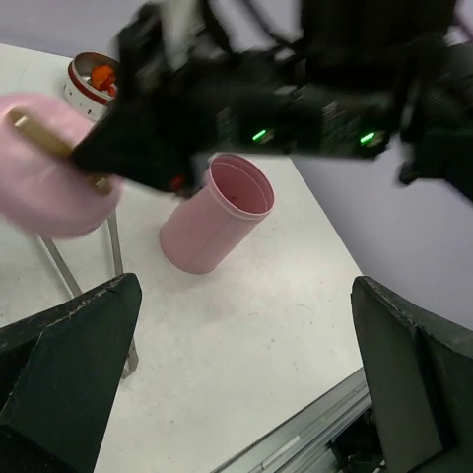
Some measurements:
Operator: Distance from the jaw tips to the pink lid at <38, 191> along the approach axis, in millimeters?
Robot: 98
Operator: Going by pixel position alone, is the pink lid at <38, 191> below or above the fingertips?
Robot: above
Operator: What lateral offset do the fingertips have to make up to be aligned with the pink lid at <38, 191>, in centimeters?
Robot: 13.6 to the left
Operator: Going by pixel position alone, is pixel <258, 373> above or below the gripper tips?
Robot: below
